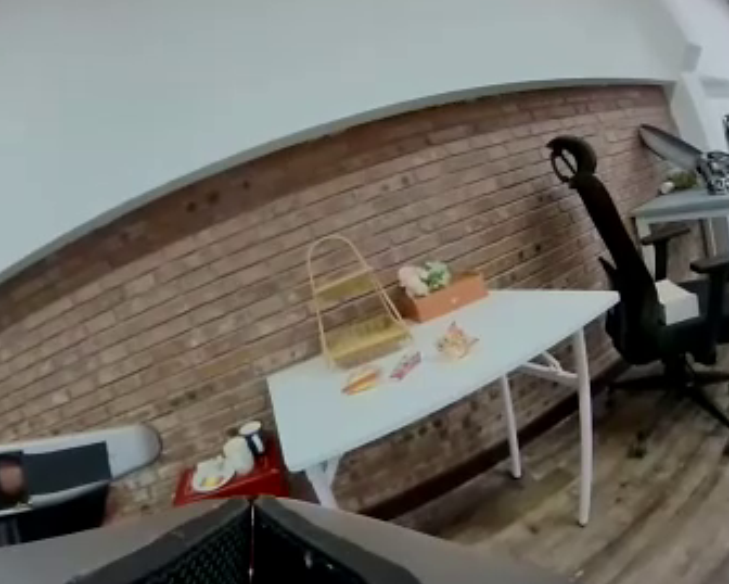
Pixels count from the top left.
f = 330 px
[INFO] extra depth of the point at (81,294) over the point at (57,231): 13.4 cm
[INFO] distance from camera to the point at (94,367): 83.1 cm
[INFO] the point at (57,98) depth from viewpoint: 68.0 cm
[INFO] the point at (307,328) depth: 108.6 cm
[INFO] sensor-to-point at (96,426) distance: 81.9 cm
